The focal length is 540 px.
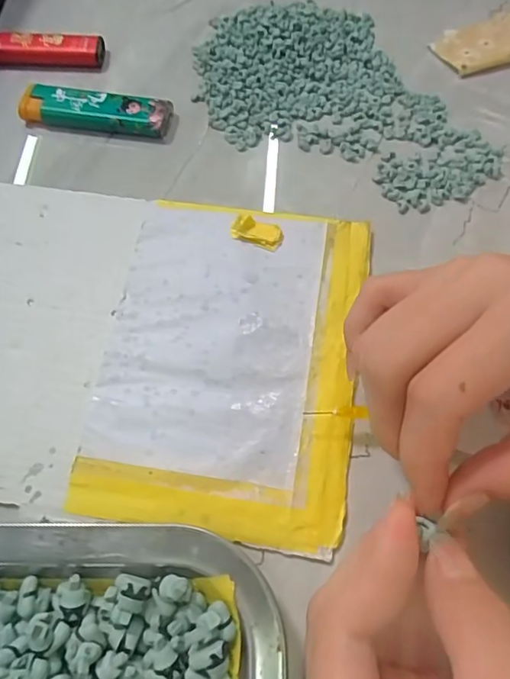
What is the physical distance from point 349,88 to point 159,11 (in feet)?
0.45

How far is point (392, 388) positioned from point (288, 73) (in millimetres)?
223

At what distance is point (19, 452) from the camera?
217 mm

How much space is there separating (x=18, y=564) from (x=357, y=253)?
7.44 inches

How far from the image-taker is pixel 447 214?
268mm

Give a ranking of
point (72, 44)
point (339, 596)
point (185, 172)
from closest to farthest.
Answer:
1. point (339, 596)
2. point (185, 172)
3. point (72, 44)

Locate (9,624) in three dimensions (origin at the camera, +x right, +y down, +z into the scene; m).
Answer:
(-0.082, 0.095, 0.178)

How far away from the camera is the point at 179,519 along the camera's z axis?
20.5cm

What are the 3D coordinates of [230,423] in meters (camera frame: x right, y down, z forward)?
(-0.010, 0.034, 0.220)

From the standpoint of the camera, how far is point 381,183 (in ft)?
0.90

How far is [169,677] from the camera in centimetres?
17.1

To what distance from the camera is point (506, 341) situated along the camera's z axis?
5.60 inches

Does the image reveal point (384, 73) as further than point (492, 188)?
Yes

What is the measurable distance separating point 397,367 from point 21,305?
0.17 m

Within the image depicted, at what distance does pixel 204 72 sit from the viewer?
1.018 feet

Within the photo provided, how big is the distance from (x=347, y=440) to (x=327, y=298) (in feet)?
0.21

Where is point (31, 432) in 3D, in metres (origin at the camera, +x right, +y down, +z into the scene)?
(-0.092, 0.038, 0.220)

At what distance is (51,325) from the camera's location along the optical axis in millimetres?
241

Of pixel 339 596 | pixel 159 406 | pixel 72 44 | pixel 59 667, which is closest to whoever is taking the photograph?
pixel 339 596

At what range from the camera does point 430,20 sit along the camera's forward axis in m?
0.33

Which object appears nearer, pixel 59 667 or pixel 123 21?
pixel 59 667

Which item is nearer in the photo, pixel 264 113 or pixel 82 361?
pixel 82 361

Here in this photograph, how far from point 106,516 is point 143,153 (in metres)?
0.19
